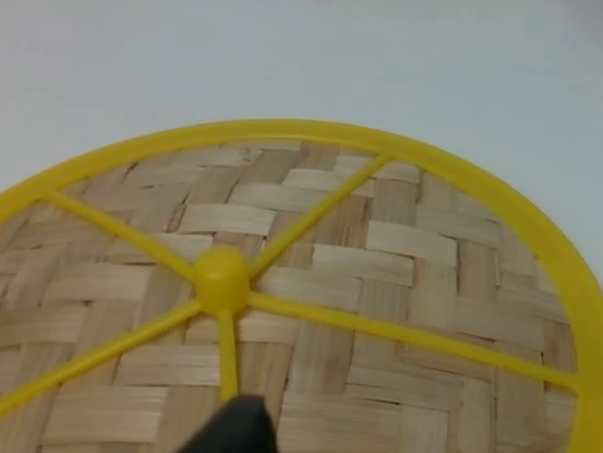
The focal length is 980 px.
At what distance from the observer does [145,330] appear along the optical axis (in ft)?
0.881

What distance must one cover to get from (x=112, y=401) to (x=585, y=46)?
259 mm

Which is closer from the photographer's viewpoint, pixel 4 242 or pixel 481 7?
pixel 4 242

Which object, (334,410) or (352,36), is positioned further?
(352,36)

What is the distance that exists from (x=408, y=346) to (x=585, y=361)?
0.168 feet

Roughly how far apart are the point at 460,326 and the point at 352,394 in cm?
3.9

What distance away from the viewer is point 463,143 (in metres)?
0.368

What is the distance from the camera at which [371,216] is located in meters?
0.306

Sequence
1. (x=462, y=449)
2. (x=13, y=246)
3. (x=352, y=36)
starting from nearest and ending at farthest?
(x=462, y=449)
(x=13, y=246)
(x=352, y=36)

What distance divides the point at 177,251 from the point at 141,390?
0.161ft

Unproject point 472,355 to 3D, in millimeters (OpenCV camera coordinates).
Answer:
(46, 35, 263)

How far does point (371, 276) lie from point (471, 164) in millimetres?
77

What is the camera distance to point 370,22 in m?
0.432

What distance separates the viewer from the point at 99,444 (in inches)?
9.72

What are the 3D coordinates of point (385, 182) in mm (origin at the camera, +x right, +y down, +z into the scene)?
(28, -14, 324)

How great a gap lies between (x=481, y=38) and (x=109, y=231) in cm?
19.4

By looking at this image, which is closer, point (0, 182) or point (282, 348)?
point (282, 348)

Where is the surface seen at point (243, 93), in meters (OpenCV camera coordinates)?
(-0.023, -0.053, 0.397)

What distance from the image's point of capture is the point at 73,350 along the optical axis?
0.271 m

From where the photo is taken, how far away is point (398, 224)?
30.4 centimetres

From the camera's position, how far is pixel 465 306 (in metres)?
0.277

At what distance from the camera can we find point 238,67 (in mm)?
410

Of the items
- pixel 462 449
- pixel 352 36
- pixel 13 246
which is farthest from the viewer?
pixel 352 36
